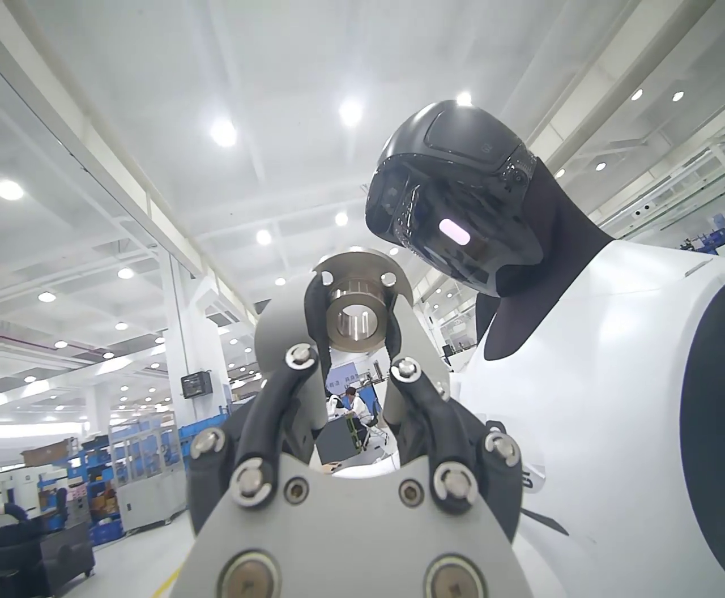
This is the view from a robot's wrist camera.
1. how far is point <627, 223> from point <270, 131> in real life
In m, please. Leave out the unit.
8.09
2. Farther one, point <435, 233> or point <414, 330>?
point <435, 233>
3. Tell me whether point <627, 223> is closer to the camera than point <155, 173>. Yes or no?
No
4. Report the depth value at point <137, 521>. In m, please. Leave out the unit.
4.44
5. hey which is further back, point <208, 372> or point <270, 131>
point <208, 372>
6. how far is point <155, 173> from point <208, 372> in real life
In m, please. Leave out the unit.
4.06
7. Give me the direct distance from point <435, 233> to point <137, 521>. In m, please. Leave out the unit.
6.98
